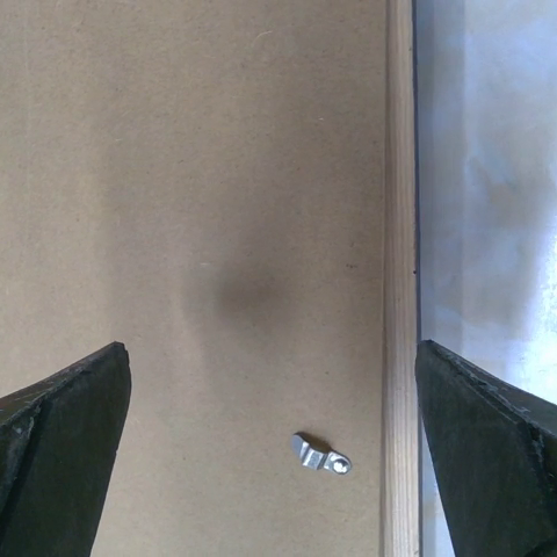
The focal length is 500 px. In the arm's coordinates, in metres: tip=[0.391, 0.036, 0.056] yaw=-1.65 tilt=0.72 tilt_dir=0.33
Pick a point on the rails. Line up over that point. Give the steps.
Rails: at (322, 455)
Spot straight below the gripper: (293, 330)
Gap right in the picture ≈ 0.011 m
Gap up in the picture ≈ -0.043 m
Picture right, in the arm's axes = (cos(yaw), sin(yaw)) = (cos(-1.65), sin(-1.65)) = (-0.079, -0.997)
Picture up, in the arm's axes = (-sin(yaw), cos(yaw)) = (0.997, -0.079)
Move = gap right × picture right + gap up × picture up = 0.011 × (-0.079, -0.997) + (-0.043) × (0.997, -0.079) = (-0.044, -0.008) m
Target = tip + move = (0.391, 0.036) + (-0.044, -0.008) = (0.347, 0.028) m
Length of the move = √((-0.044)² + (-0.008)²) = 0.045 m
Lined up to begin with (within 0.02 m)? 0.045 ≥ 0.02, so no
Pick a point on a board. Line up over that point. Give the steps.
Board: at (84, 173)
Spot straight below the gripper: (293, 330)
Gap right in the picture ≈ -0.082 m
Gap up in the picture ≈ 0.051 m
Picture right, in the arm's axes = (cos(yaw), sin(yaw)) = (cos(-1.65), sin(-1.65)) = (-0.079, -0.997)
Picture up, in the arm's axes = (-sin(yaw), cos(yaw)) = (0.997, -0.079)
Move = gap right × picture right + gap up × picture up = -0.082 × (-0.079, -0.997) + 0.051 × (0.997, -0.079) = (0.057, 0.078) m
Target = tip + move = (0.391, 0.036) + (0.057, 0.078) = (0.448, 0.114) m
Length of the move = √(0.057² + 0.078²) = 0.097 m
Lined up to begin with (within 0.02 m)? 0.097 ≥ 0.02, so no
